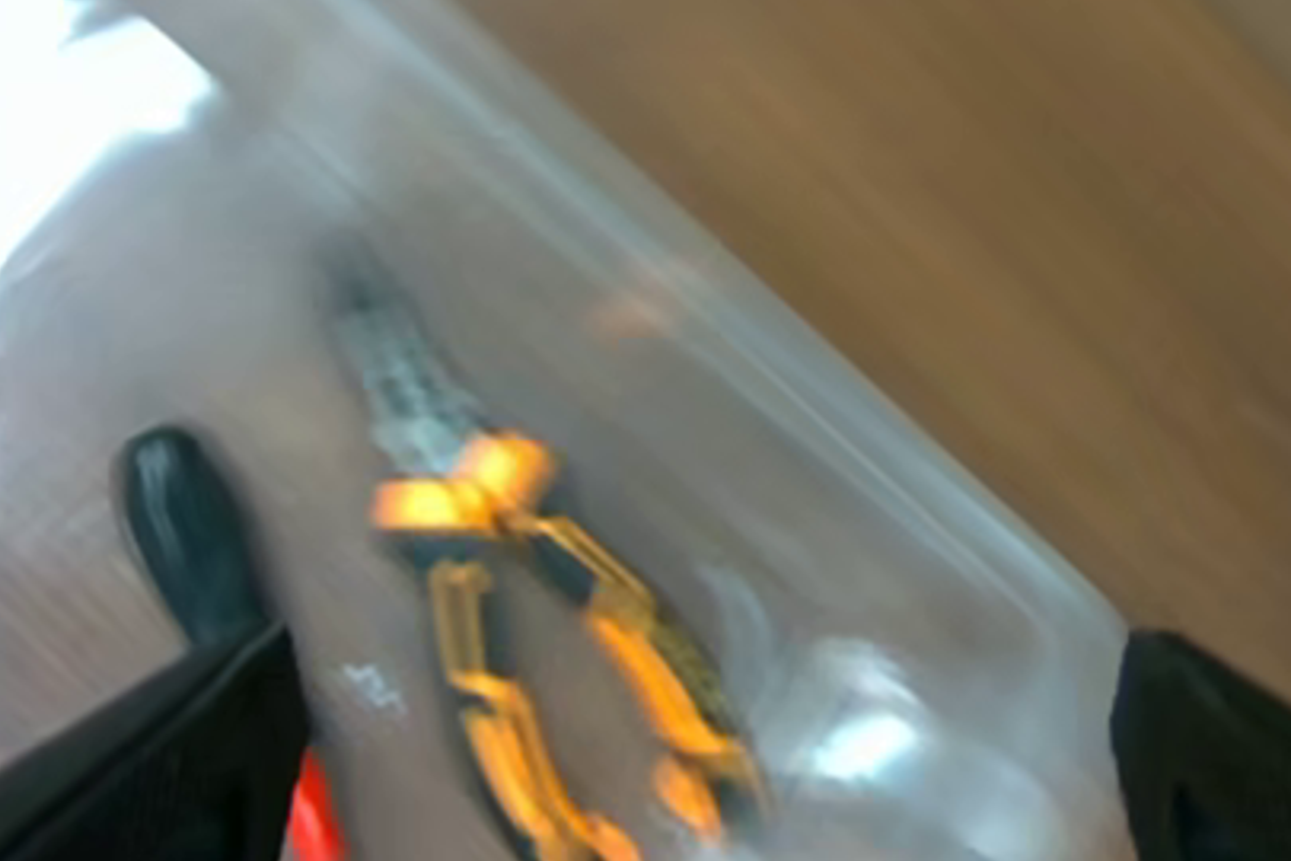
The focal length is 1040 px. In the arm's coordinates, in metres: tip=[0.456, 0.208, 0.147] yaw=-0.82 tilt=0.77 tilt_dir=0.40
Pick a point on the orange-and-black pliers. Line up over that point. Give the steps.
Orange-and-black pliers: at (470, 511)
Going straight down, the gripper lands at: (497, 626)
Offset right in the image ≈ -0.008 m
Offset up in the image ≈ 0.025 m
Image right, in the arm's axes = (cos(yaw), sin(yaw)) = (cos(-0.82), sin(-0.82)) = (0.682, -0.731)
Image up, in the arm's axes = (-sin(yaw), cos(yaw)) = (0.731, 0.682)
Move = offset right × image right + offset up × image up = -0.008 × (0.682, -0.731) + 0.025 × (0.731, 0.682) = (0.013, 0.023) m
New position = tip + move = (0.456, 0.208) + (0.013, 0.023) = (0.469, 0.231) m
Distance to move = √(0.013² + 0.023²) = 0.026 m
Lined up to begin with (within 0.02 m)? 0.026 ≥ 0.02, so no
